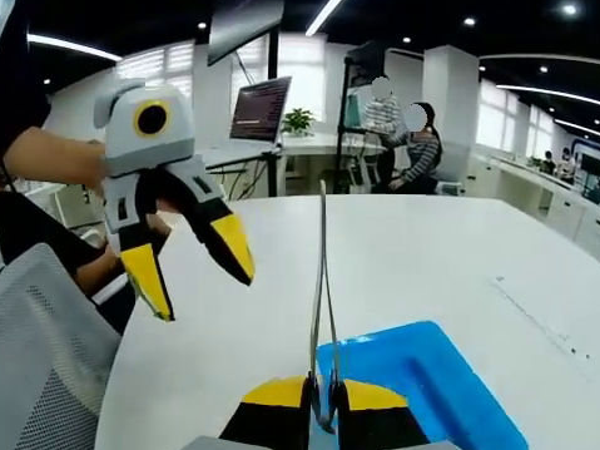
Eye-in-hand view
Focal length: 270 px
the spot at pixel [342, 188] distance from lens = 248 centimeters
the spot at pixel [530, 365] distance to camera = 19 centimeters
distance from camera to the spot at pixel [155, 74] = 346 centimeters
